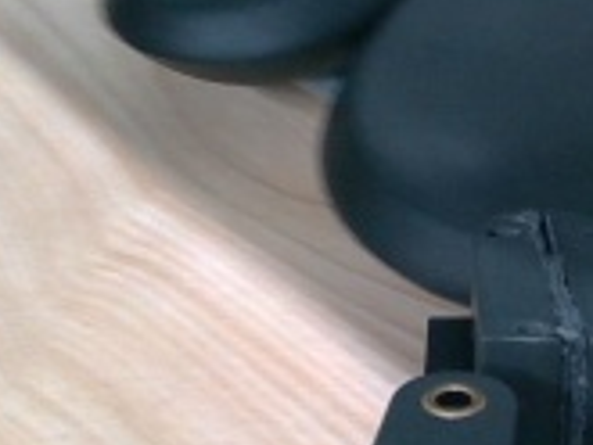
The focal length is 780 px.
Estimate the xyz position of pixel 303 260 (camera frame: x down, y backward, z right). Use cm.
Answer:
(0.8, -17.1, 0.2)

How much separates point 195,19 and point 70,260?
2.53 inches

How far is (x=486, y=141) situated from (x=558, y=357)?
57 millimetres

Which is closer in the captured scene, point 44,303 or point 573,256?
point 573,256

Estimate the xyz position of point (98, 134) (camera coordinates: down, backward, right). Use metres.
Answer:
(-0.023, -0.219, -0.049)

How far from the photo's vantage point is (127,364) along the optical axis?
0.173 meters

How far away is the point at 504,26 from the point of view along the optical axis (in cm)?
13.5

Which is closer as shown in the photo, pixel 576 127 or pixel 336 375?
pixel 576 127

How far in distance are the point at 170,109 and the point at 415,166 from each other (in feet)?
0.339

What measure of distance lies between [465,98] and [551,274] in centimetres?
5.4

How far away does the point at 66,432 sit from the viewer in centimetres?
16.9

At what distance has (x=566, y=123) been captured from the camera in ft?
0.390

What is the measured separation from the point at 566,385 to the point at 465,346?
1.9cm

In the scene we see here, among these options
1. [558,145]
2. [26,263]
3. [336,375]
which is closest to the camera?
[558,145]

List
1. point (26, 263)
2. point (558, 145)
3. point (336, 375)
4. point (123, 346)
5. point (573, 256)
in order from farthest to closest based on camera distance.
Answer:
point (26, 263)
point (123, 346)
point (336, 375)
point (558, 145)
point (573, 256)

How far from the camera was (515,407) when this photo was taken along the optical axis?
2.66 inches

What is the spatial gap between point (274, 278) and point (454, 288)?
0.073 m

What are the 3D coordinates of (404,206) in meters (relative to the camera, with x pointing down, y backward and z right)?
(-0.003, -0.125, 0.017)

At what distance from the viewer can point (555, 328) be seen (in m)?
0.073

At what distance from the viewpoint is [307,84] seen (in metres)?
0.194

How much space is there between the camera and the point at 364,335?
0.154 m

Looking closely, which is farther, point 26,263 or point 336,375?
point 26,263

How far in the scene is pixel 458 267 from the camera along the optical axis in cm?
10.6
